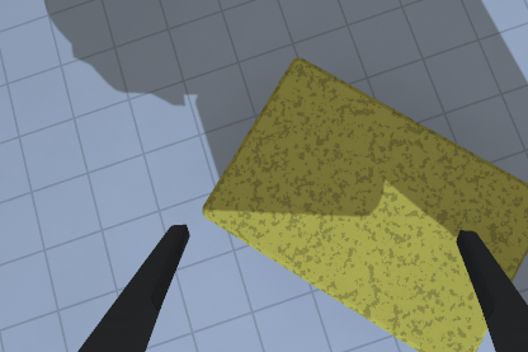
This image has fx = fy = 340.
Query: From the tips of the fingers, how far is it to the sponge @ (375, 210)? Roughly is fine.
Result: 0.02m
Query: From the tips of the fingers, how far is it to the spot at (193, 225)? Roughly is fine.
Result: 0.07m
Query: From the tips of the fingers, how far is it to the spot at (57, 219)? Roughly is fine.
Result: 0.13m
